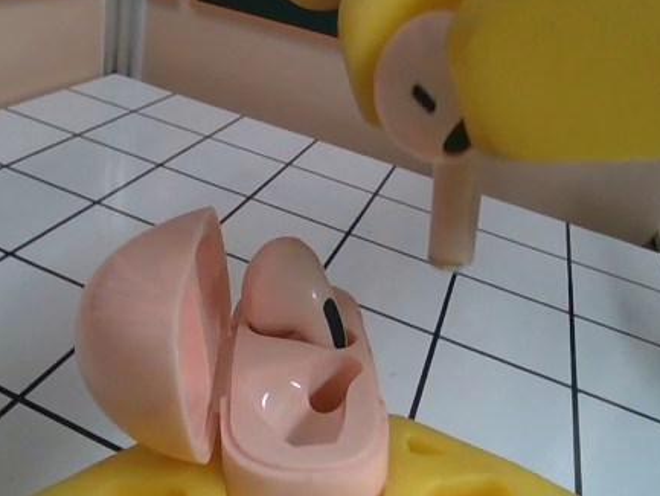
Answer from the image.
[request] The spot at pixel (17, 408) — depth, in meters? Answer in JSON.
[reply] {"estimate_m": 0.312}
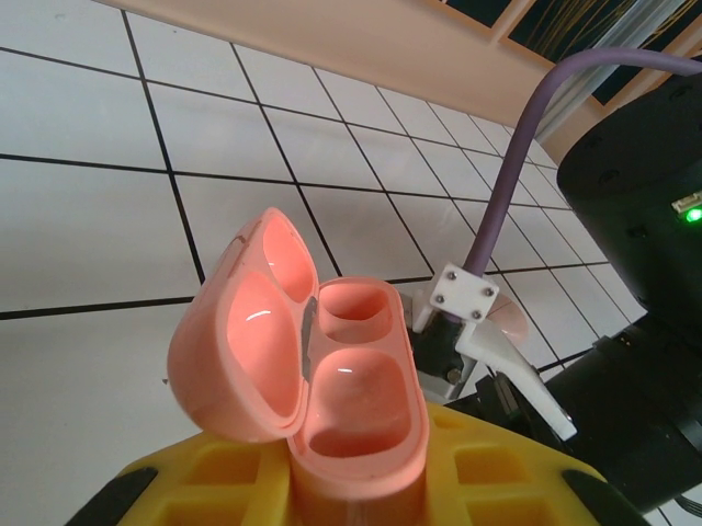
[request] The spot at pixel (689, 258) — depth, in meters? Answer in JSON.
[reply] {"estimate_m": 0.123}
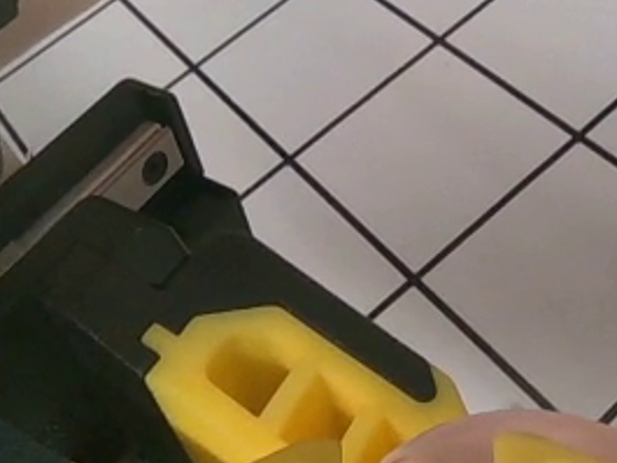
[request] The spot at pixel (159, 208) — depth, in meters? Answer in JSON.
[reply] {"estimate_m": 0.161}
